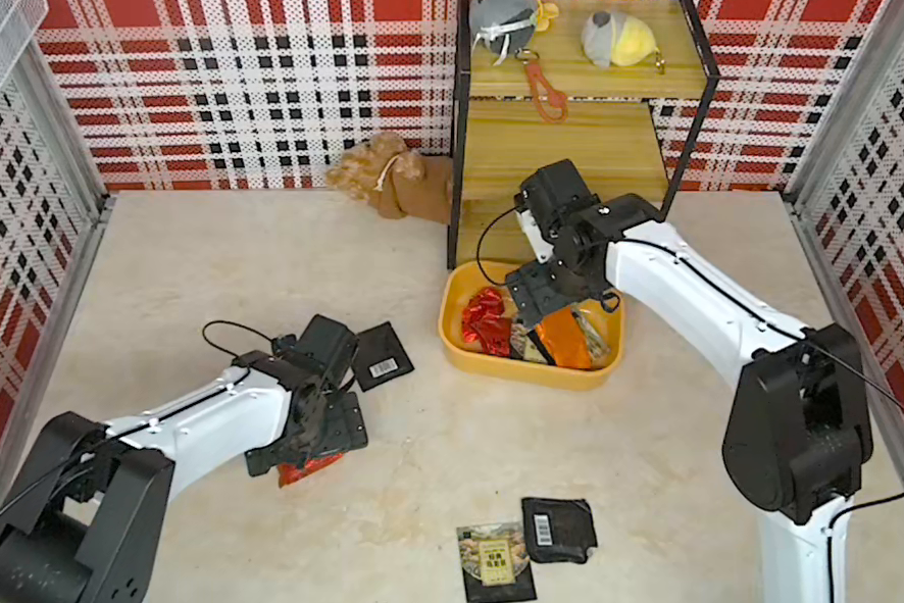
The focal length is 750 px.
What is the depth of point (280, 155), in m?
1.26
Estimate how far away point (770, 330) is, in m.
0.57
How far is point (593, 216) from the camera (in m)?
0.70
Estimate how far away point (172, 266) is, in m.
1.16
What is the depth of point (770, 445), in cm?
53.6
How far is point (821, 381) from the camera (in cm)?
58.1
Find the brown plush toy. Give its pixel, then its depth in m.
(383, 170), 1.153 m
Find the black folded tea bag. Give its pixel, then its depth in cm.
(557, 530), 88.2 cm
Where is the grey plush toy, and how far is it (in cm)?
(502, 13), 87.0 cm
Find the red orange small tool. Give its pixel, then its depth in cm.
(551, 104), 86.2 cm
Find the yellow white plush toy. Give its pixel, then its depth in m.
(610, 40), 0.866 m
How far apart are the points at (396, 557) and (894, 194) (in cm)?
84.2
